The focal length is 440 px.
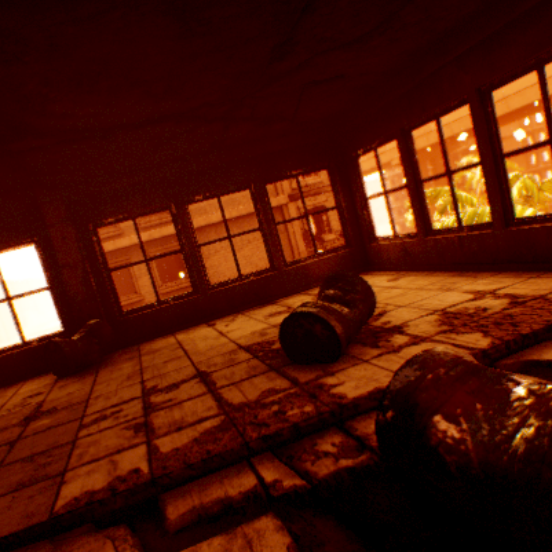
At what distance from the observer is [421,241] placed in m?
6.58

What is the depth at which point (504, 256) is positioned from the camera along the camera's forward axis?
529 centimetres

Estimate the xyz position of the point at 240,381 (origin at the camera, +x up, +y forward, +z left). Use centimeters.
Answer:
(-89, 361, 31)

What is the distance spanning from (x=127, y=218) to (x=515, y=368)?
5725 millimetres

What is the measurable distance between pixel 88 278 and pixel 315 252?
3.84 meters

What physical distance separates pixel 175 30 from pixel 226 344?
3.20m

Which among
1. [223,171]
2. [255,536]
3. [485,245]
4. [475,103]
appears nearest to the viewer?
[255,536]

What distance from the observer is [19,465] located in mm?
2956

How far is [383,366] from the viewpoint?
124 inches

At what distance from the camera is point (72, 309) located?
21.5 feet

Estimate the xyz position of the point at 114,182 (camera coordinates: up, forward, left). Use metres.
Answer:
(1.41, 6.62, 2.48)

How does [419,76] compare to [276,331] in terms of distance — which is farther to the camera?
[419,76]

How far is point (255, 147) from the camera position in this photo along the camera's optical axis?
7.33 metres

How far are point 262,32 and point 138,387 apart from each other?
332 centimetres

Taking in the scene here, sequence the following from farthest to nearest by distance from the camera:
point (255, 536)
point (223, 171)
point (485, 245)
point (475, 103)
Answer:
point (223, 171)
point (485, 245)
point (475, 103)
point (255, 536)

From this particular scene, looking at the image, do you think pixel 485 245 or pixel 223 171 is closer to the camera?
pixel 485 245

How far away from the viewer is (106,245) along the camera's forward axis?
744 inches

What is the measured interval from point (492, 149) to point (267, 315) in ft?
10.9

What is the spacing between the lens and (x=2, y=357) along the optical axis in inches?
245

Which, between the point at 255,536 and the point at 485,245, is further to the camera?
the point at 485,245

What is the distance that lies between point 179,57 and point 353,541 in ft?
11.3

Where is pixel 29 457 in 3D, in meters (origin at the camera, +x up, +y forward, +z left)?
(-1.36, 3.07, 1.84)

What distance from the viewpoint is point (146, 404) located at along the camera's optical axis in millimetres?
3643
